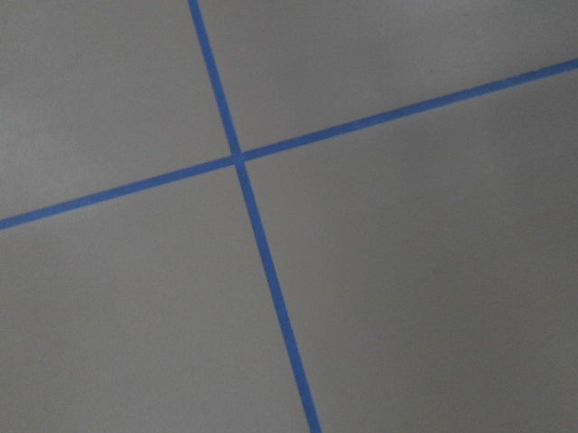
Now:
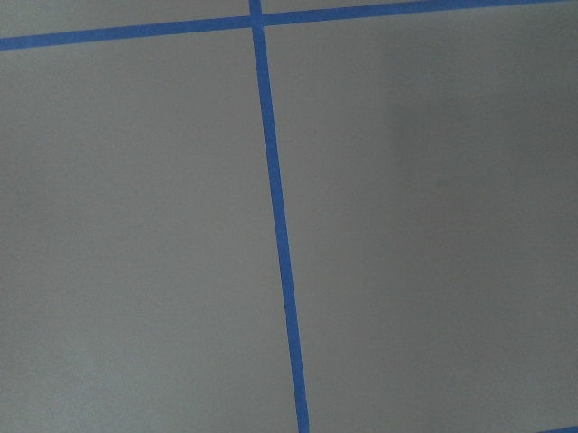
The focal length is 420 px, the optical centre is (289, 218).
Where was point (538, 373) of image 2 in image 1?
out of view
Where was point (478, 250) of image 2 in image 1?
[487, 333]
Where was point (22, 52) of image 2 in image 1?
[44, 221]
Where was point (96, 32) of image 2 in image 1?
[104, 193]
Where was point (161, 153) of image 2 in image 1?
[169, 288]
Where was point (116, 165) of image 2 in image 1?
[130, 306]
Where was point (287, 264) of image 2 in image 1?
[299, 376]
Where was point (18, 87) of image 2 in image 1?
[43, 250]
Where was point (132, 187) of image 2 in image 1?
[146, 323]
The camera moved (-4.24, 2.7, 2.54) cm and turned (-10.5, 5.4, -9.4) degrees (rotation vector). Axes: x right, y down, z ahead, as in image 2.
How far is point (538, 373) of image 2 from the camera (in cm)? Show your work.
Same point in image 1: out of view, so can't triangulate
Estimated depth ≈ 38.3 cm
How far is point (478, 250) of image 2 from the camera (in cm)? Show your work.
Same point in image 1: (487, 333)
Lens distortion: small
With the camera's turn undone = (487, 333) rotated by (10.5, -5.4, 9.4) degrees = (421, 276)
Parallax in x = 421 − 478 = -57 px
Pixels from centre = 421 − 289 = 132 px
Depth = (focal length × move right − pixels from centre × move ahead) ÷ parallax = (420 × (-4.24) − 132 × 2.54) ÷ (-57) = (-1780.8 − 335.28) ÷ (-57) = -2116.08 ÷ (-57) = 37.1 cm
